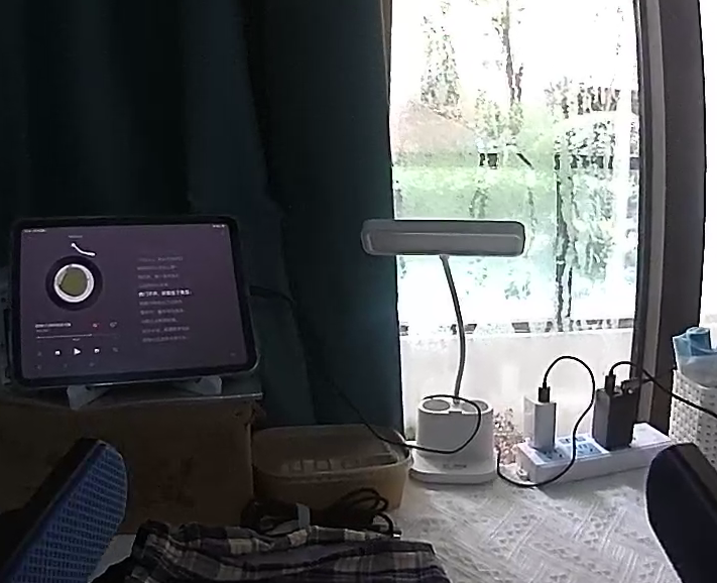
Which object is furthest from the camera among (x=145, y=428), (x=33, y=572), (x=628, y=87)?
(x=628, y=87)

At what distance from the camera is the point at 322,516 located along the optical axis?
568mm

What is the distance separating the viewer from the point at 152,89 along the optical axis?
630mm

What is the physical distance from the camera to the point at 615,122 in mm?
708

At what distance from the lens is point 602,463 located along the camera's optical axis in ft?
2.105

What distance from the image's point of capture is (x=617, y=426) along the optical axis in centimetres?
65.0

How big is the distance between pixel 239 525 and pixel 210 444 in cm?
8.8

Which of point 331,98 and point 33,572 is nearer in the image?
point 33,572

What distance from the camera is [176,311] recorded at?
594mm

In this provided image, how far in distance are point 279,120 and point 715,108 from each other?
1.765ft

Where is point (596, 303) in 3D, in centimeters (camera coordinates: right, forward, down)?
(30.1, 75.1, 1.5)

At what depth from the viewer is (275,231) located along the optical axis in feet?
2.128

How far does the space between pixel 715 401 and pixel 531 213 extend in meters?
0.314

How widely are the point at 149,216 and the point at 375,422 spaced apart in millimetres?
327

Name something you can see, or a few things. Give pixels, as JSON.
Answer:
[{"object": "cables", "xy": [593, 384]}]

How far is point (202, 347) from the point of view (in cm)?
59.0

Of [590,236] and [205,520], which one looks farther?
[590,236]

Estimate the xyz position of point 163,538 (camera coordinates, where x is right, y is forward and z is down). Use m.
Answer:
(-0.141, 0.409, 0.177)
